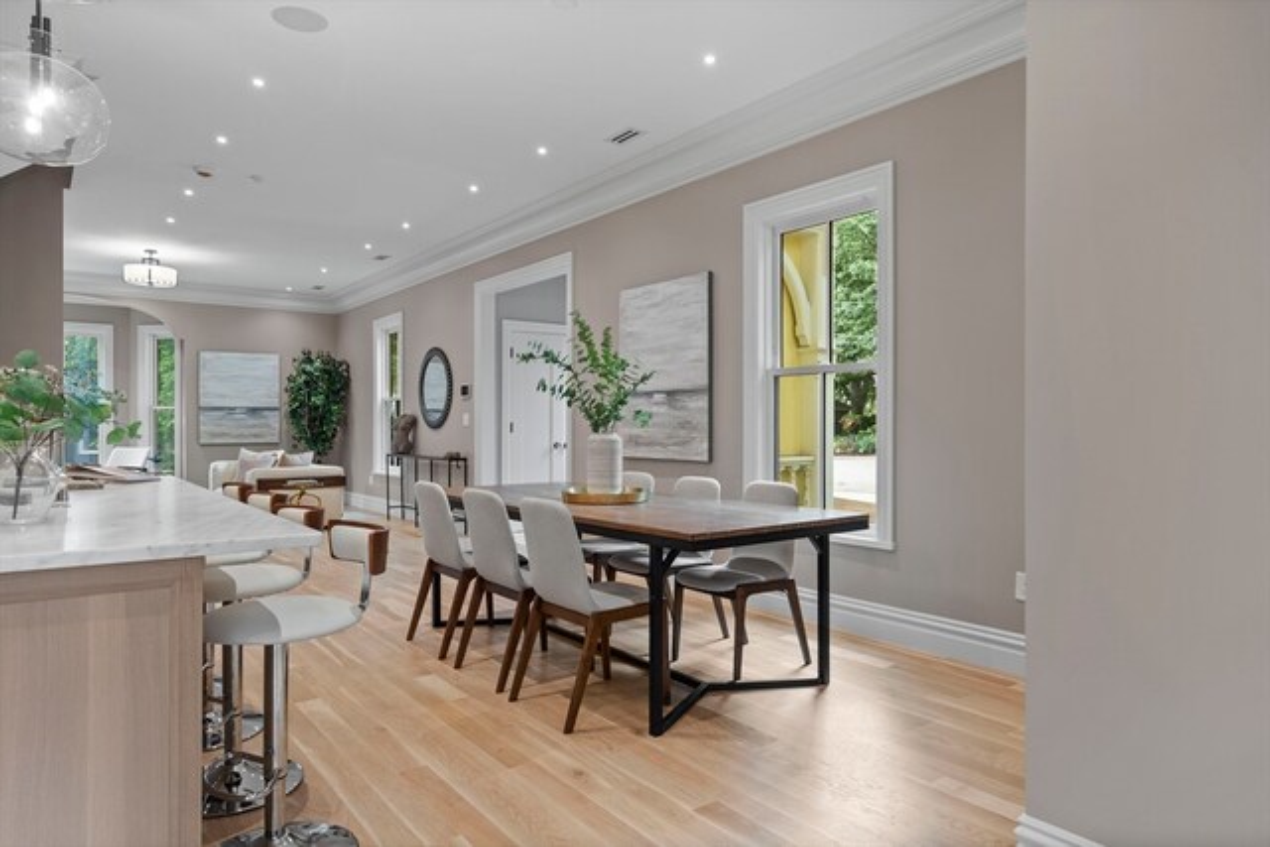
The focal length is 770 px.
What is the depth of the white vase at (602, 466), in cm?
362.1
